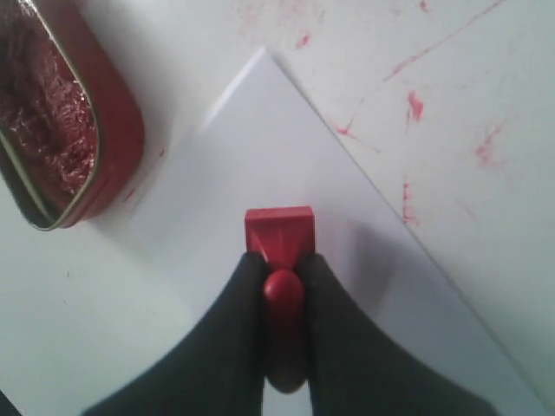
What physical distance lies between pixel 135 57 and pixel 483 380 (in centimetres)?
17.5

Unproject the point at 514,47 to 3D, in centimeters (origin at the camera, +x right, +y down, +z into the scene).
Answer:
(6.1, -3.7, 11.0)

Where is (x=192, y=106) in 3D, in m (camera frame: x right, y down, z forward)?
(-0.034, -0.034, 0.171)

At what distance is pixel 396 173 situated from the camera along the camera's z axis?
0.427ft

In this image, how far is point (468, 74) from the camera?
11.6cm

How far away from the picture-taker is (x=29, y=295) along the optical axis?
26.2cm

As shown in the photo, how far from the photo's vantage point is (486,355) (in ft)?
0.41

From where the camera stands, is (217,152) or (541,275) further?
(217,152)

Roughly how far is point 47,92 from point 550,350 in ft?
0.76

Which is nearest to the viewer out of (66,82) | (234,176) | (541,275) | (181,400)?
(181,400)

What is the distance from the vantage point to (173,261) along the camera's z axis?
0.19m

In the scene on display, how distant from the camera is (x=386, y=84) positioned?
0.13m

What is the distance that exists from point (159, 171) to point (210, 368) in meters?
0.13

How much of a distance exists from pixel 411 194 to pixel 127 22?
5.49 inches

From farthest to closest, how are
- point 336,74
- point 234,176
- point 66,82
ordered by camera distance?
point 66,82 → point 234,176 → point 336,74

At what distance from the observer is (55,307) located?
0.815 feet

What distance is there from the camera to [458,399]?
6.0 cm

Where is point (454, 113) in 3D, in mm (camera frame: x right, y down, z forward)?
(49, -22, 119)

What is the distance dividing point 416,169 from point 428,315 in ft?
0.15

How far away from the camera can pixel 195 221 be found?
0.586 ft

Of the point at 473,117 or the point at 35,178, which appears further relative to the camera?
the point at 35,178

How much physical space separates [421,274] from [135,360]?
0.15 metres

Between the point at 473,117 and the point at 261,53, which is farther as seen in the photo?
the point at 261,53
